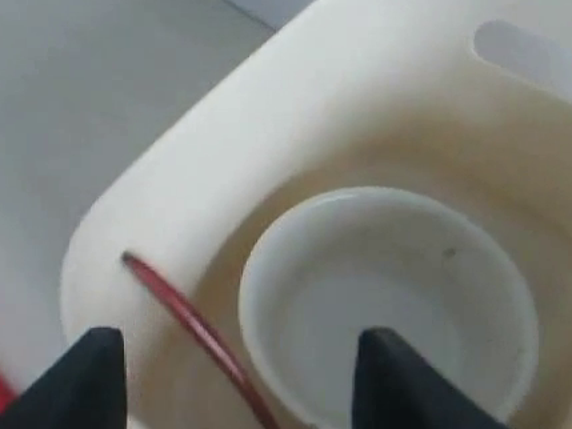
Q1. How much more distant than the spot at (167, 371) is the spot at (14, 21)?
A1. about 14.9 centimeters

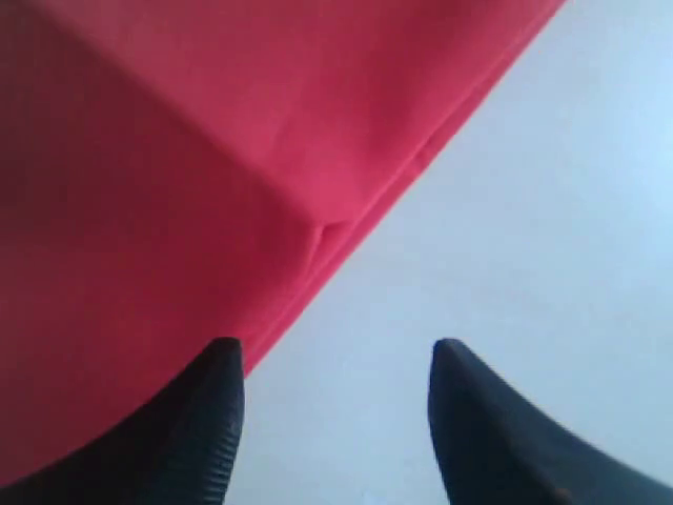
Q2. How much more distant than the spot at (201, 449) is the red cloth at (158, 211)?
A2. about 6.0 centimeters

